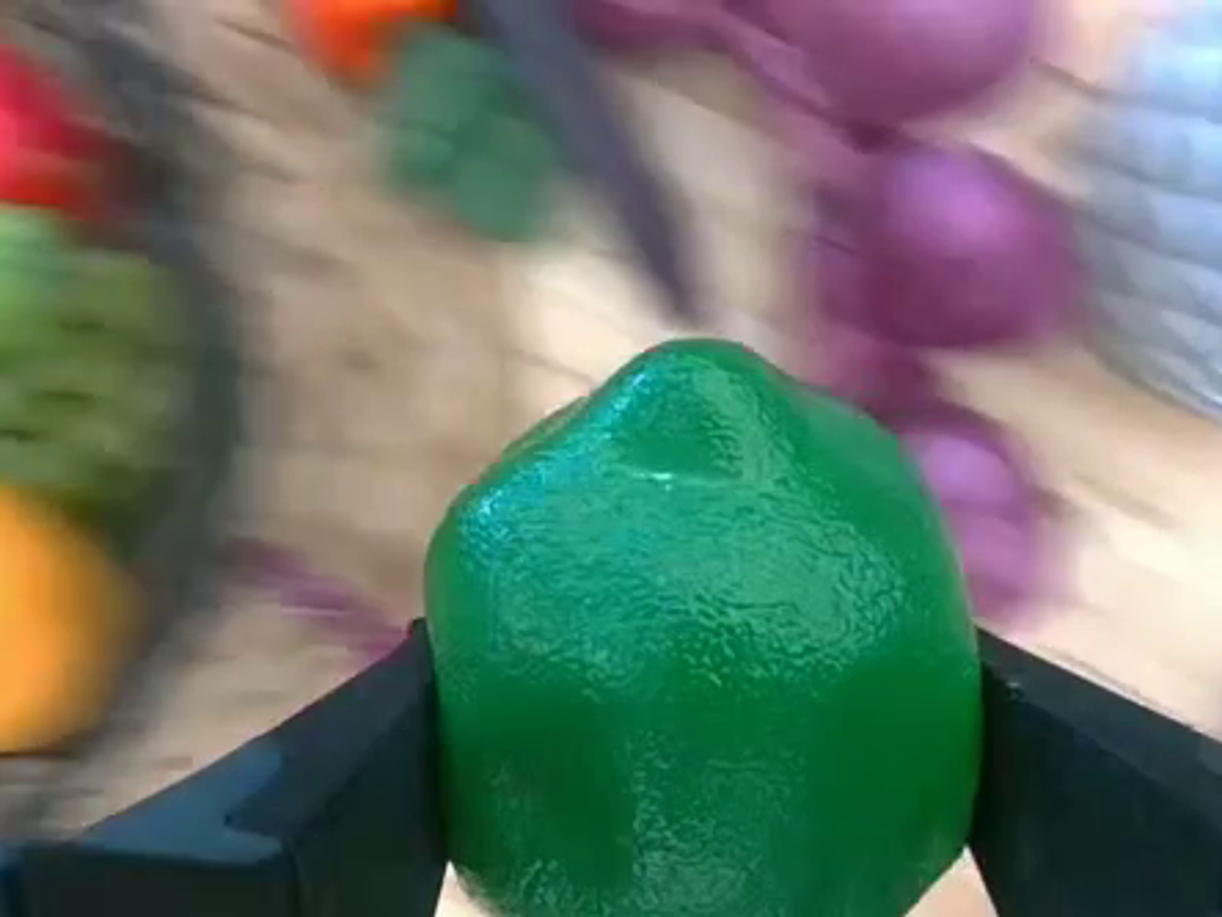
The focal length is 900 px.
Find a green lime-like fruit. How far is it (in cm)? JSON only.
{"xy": [703, 631], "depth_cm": 7.9}
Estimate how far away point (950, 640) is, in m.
0.086
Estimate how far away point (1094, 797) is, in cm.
7.4
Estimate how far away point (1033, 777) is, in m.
0.083
